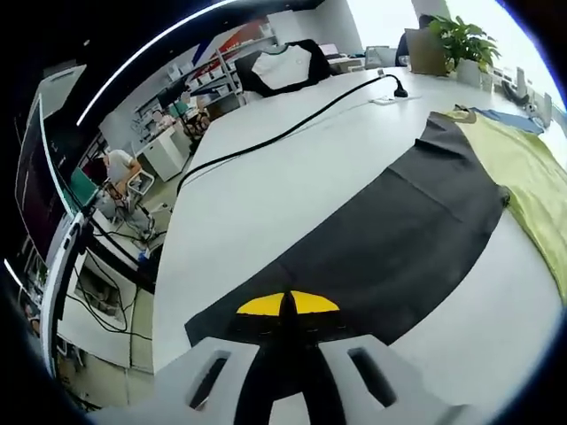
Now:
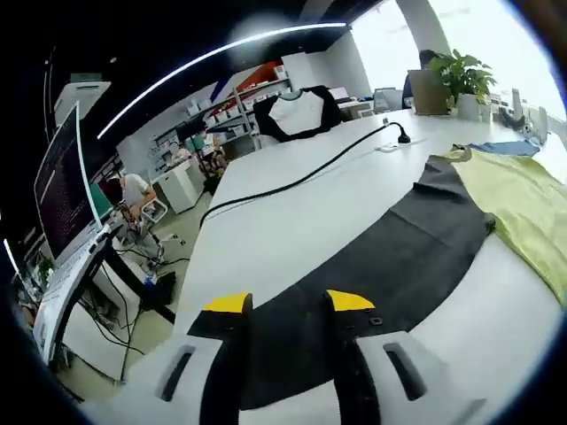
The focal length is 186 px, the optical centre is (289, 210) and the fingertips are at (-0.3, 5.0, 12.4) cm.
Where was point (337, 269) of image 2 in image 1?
[326, 241]
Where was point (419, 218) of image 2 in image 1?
[423, 181]
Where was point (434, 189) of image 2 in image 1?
[439, 148]
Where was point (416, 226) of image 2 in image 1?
[421, 190]
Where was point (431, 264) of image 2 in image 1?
[442, 240]
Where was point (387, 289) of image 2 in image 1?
[388, 270]
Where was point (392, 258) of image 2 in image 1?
[393, 228]
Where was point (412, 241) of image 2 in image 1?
[418, 209]
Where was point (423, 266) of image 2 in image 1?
[433, 243]
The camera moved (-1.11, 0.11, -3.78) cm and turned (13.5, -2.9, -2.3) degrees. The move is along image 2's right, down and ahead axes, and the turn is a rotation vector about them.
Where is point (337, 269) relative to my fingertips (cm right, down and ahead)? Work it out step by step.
In image 1: (326, 241)
Lens distortion: too large to triangulate
Depth ≈ 17.2 cm
Right of the camera ≈ 4.6 cm
Down from the camera ≈ 5.8 cm
Offset = (right, down, depth) - fingertips = (4.6, 5.8, 17.2) - (-0.3, 5.0, 12.4) = (4.9, 0.8, 4.8) cm
Between the fingers? no
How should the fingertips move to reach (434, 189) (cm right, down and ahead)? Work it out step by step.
In image 1: (439, 148)
Lens distortion: too large to triangulate
Depth ≈ 20.5 cm
Right of the camera ≈ 20.6 cm
Down from the camera ≈ -3.0 cm
Offset = (right, down, depth) - fingertips = (20.6, -3.0, 20.5) - (-0.3, 5.0, 12.4) = (20.9, -8.0, 8.1) cm
Between the fingers? no
